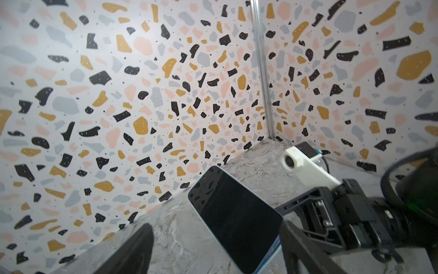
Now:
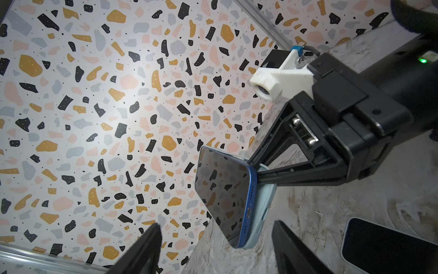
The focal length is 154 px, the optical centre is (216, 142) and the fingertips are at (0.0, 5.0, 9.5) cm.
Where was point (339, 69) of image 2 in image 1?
[363, 196]
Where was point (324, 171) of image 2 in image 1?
[332, 246]
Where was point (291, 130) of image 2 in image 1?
[310, 206]
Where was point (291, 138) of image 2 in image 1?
[298, 208]
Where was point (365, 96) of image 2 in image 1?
[374, 220]
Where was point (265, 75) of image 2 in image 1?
[300, 156]
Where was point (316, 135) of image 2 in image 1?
[332, 222]
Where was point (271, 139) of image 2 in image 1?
[296, 204]
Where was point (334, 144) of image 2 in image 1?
[345, 234]
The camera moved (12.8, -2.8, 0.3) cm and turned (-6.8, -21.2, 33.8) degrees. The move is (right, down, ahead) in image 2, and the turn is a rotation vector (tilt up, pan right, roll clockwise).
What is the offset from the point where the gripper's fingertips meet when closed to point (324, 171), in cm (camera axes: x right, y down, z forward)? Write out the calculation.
Match in image 1: (332, 246)
Lens distortion: small
With the camera's turn undone = (332, 246) rotated by (6.8, 21.2, -33.8) degrees = (516, 131)
Disparity in x = 516 - 324 = 192 px
Pixels from centre = 516 - 216 = 300 px
Depth = (focal length × move right - pixels from centre × move ahead) / disparity = (154 × 12.8 - 300 × 0.3) / 192 = (1971.2 - 90) / 192 = 1881.2 / 192 = 9.8 cm
Right of the camera = (x - centre x) × depth / focal length = (324 - 216) × 9.8 / 154 = 6.9 cm
Down from the camera = (y - centre y) × depth / focal length = (171 - 142) × 9.8 / 154 = 1.8 cm
From the fingertips = (right, down, depth) - fingertips = (6.9, 1.8, 9.8) - (0.0, 5.0, 9.5) = (6.9, -3.2, 0.3) cm
Between the fingers? no
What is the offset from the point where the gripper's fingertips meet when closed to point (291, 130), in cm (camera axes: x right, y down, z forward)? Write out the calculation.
Match in image 1: (310, 206)
Lens distortion: small
With the camera's turn undone = (310, 206) rotated by (6.8, 21.2, -33.8) degrees = (438, 101)
Disparity in x = 438 - 291 = 147 px
Pixels from centre = 438 - 216 = 222 px
Depth = (focal length × move right - pixels from centre × move ahead) / disparity = (154 × 12.8 - 222 × 0.3) / 147 = (1971.2 - 66.6) / 147 = 1904.6 / 147 = 13.0 cm
Right of the camera = (x - centre x) × depth / focal length = (291 - 216) × 13.0 / 154 = 6.3 cm
Down from the camera = (y - centre y) × depth / focal length = (130 - 142) × 13.0 / 154 = -1.0 cm
From the fingertips = (right, down, depth) - fingertips = (6.3, -1.0, 13.0) - (0.0, 5.0, 9.5) = (6.3, -6.0, 3.5) cm
Between the fingers? no
